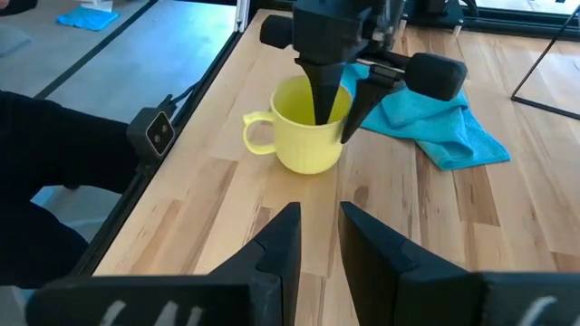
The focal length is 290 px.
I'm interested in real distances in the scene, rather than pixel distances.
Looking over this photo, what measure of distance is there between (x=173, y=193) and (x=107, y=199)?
116.9 centimetres

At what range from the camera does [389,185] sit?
363mm

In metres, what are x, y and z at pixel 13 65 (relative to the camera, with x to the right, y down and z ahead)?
(-1.879, -0.654, 1.942)

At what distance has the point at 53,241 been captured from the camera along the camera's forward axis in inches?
22.88

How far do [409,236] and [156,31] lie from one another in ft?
8.27

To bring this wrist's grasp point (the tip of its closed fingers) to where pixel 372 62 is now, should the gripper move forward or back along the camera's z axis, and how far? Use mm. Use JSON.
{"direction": "forward", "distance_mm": 159}

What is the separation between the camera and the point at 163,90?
1806mm

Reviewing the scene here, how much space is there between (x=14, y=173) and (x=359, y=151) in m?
0.64

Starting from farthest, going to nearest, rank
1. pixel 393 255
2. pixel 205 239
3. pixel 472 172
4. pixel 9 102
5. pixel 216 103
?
pixel 9 102, pixel 216 103, pixel 472 172, pixel 205 239, pixel 393 255

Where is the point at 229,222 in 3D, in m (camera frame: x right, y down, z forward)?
(-0.074, 0.066, 0.332)

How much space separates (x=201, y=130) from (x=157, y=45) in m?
2.08

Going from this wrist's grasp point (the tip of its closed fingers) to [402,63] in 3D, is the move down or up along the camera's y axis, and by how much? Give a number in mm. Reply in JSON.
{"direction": "up", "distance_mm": 108}

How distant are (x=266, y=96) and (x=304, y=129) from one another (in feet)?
0.59

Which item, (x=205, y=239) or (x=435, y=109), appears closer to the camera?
(x=205, y=239)

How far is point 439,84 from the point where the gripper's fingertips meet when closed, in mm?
187

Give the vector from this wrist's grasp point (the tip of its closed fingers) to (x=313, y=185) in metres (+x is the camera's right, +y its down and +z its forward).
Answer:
(0.011, 0.007, 0.255)

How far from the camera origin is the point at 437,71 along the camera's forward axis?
0.778 ft

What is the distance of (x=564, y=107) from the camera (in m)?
0.46

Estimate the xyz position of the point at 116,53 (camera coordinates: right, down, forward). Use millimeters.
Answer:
(-1260, -775, 2051)

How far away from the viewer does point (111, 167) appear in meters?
0.68

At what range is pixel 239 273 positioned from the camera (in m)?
0.06

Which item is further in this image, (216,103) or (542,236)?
(216,103)

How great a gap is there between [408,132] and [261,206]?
0.22m

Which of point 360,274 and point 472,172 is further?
point 472,172

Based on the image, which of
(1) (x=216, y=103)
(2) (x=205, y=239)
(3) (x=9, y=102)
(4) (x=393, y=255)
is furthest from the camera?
(3) (x=9, y=102)

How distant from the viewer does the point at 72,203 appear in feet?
4.20

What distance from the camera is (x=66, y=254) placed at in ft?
1.94
